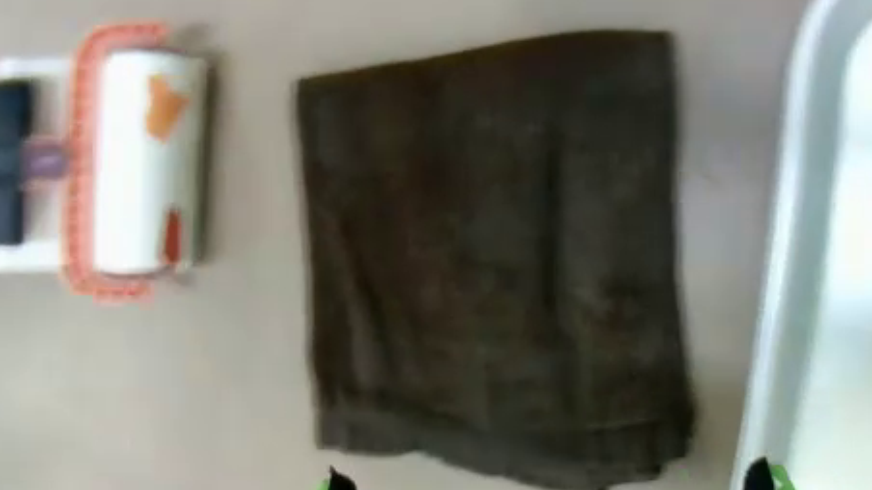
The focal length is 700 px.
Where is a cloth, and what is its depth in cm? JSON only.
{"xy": [496, 332], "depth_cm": 26.3}
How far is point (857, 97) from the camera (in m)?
0.209
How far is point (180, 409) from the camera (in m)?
0.366
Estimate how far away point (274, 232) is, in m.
0.322
